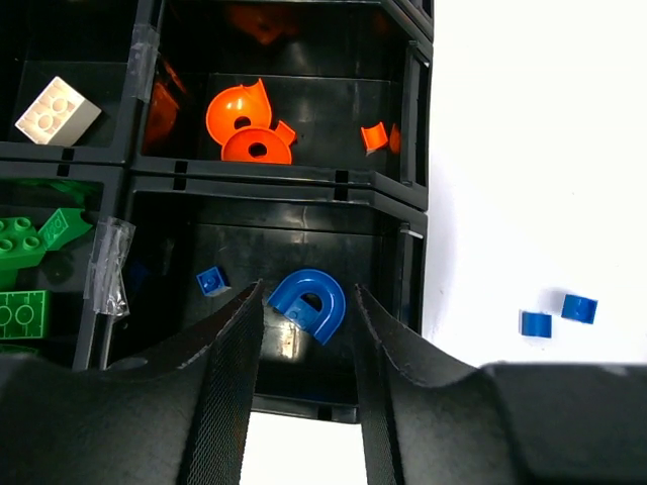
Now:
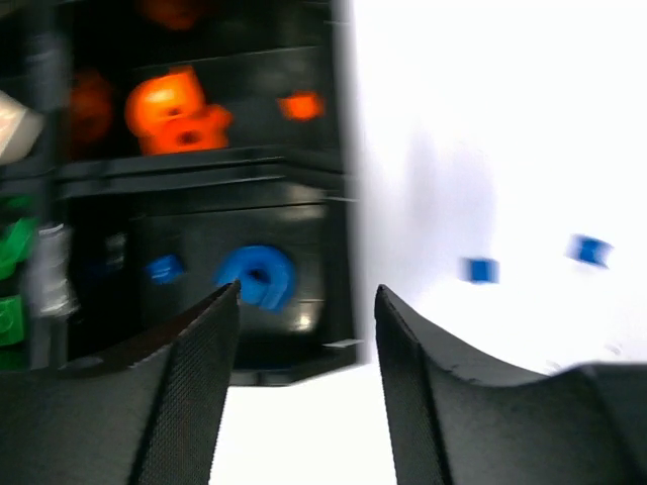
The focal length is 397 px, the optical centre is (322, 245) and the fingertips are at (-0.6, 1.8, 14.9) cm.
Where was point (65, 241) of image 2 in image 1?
[128, 237]
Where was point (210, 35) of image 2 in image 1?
[285, 54]
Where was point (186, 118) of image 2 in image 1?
[258, 130]
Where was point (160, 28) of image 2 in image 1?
[247, 41]
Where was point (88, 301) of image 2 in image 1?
[132, 305]
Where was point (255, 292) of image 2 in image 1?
[306, 317]
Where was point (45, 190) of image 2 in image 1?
[119, 180]
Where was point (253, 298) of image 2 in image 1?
[303, 322]
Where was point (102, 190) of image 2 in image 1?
[175, 189]
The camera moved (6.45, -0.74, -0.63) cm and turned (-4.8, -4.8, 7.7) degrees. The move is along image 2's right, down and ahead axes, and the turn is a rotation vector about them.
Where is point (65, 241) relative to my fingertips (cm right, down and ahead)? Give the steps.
Same point in image 1: (128, 237)
Lens distortion: small
With the camera's turn undone = (128, 237) rotated by (4.8, 4.8, -7.7) degrees = (166, 228)
Shift in x = 166 - 65 = 101 px
Pixels from centre = 166 - 322 = -156 px
Depth = (focal length * move right - pixels from centre * move ahead) / shift = (397 * 6.45 - (-156) * (-0.63)) / 101 = (2560.65 - 98.28) / 101 = 2462.37 / 101 = 24.4 cm
Right of the camera ~ -16.0 cm
Down from the camera ~ -0.2 cm
Offset = (right, down, depth) - fingertips = (-16.0, -0.2, 24.4) - (-0.6, 1.8, 14.9) = (-15.4, -2.0, 9.5) cm
Would closing now pinch that exact spot? no
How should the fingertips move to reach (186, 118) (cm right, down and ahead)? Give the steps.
Same point in image 1: (258, 130)
Lens distortion: small
With the camera's turn undone = (258, 130) rotated by (4.8, 4.8, -7.7) degrees = (273, 102)
Shift in x = 273 - 186 = 87 px
Pixels from centre = 273 - 322 = -49 px
Depth = (focal length * move right - pixels from centre * move ahead) / shift = (397 * 6.45 - (-49) * (-0.63)) / 87 = (2560.65 - 30.87) / 87 = 2529.78 / 87 = 29.1 cm
Right of the camera = (x - centre x) * depth / focal length = (186 - 322) * 29.1 / 397 = -10.0 cm
Down from the camera = (y - centre y) * depth / focal length = (118 - 245) * 29.1 / 397 = -9.3 cm
Offset = (right, down, depth) - fingertips = (-10.0, -9.3, 29.1) - (-0.6, 1.8, 14.9) = (-9.4, -11.1, 14.2) cm
Would closing now pinch that exact spot? no
